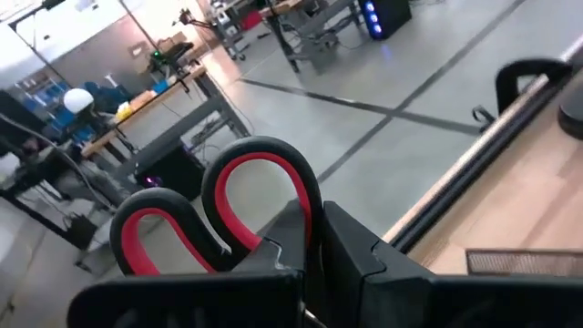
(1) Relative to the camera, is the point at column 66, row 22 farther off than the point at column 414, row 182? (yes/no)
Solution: yes
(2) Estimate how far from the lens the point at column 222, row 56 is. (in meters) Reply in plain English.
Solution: Its depth is about 5.1 metres.
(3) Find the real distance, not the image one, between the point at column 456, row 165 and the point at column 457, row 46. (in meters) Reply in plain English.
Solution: Around 2.4 metres.
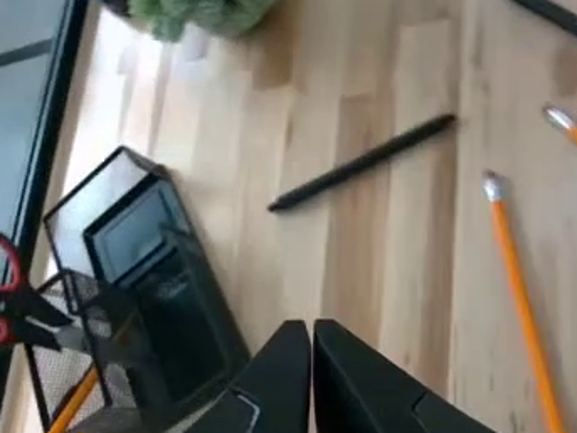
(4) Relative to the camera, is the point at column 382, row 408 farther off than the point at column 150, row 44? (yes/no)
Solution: no
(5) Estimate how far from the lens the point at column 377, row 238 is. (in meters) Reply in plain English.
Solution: Its depth is about 0.4 metres.
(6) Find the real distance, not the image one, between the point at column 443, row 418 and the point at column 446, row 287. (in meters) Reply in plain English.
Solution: Around 0.3 metres.
